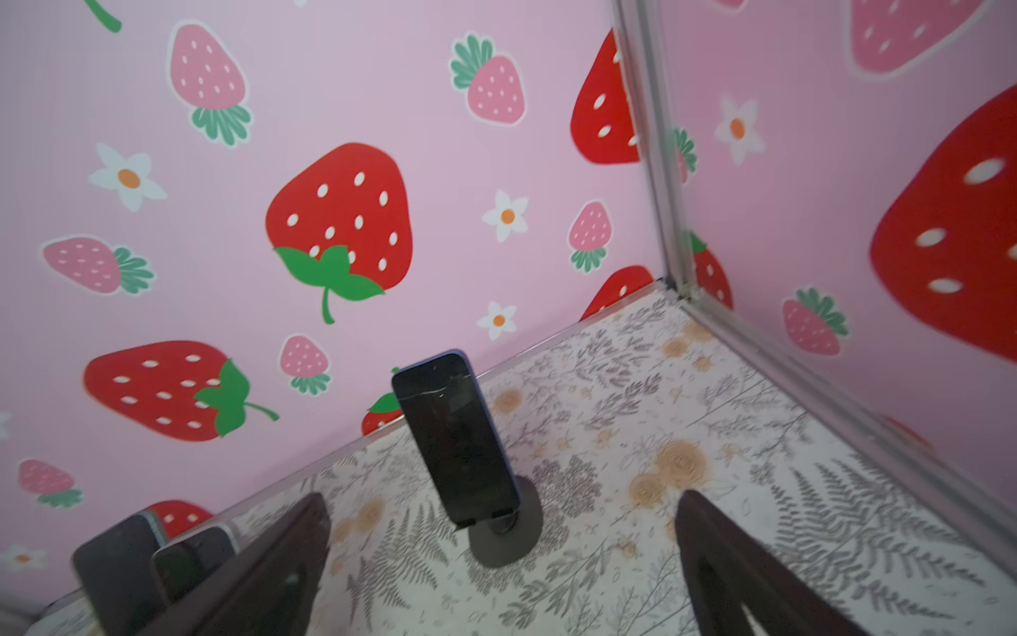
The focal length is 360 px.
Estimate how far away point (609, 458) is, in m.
0.368
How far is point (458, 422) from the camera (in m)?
0.304
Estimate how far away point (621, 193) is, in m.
0.490
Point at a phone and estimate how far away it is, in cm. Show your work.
Position in the image: (436, 389)
Opposite edges: (424, 361), (490, 518)
Size in the image = √((490 - 424)² + (518 - 361)²) = 170 px
True size ≈ 14.8 cm
Depth = focal length × true size / size in the image = 360 × 14.8 / 170 = 31.3 cm
